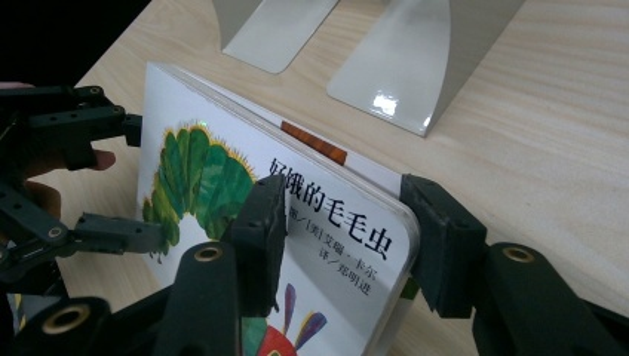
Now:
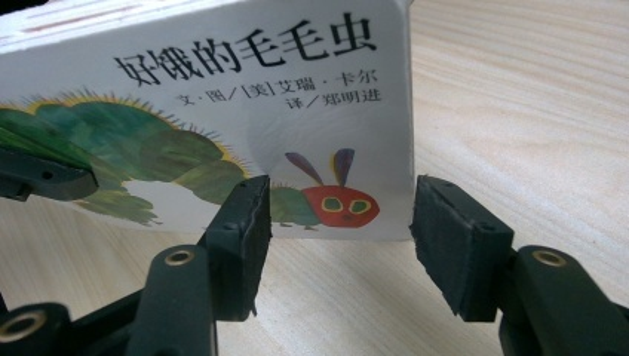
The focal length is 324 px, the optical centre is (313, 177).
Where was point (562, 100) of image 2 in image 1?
out of view
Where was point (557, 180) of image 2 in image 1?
out of view
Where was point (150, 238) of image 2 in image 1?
hidden
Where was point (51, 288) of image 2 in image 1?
hidden
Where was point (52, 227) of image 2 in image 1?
[128, 275]
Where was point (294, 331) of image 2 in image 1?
out of view
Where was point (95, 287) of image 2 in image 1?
hidden
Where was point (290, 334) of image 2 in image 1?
out of view
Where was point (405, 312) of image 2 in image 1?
out of view
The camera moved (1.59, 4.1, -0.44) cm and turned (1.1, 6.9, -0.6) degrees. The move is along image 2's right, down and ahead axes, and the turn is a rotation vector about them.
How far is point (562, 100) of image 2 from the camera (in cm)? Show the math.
Match in image 1: out of view, so can't triangulate
Depth by eye ≈ 15.5 cm
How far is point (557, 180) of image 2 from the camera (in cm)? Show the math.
Match in image 1: out of view, so can't triangulate
Depth by eye ≈ 14.1 cm
